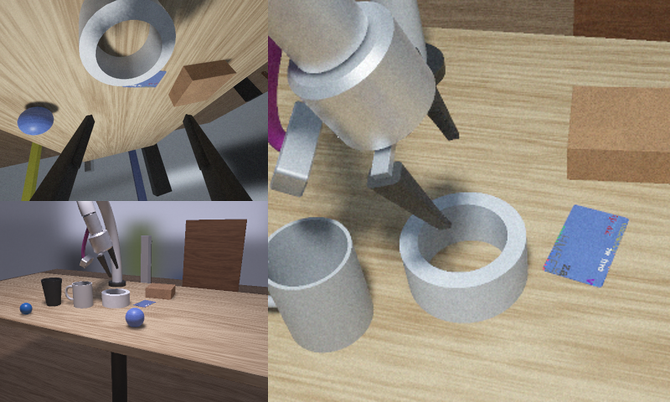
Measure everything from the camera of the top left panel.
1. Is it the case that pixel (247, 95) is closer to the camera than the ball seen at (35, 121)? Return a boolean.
false
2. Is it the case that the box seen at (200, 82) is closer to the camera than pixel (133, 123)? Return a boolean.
true
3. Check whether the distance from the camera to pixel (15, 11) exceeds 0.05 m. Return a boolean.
true
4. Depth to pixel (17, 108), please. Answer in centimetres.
23.5 cm
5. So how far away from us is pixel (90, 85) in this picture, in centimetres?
22.9 cm
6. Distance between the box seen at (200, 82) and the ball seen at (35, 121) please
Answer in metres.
0.322 m
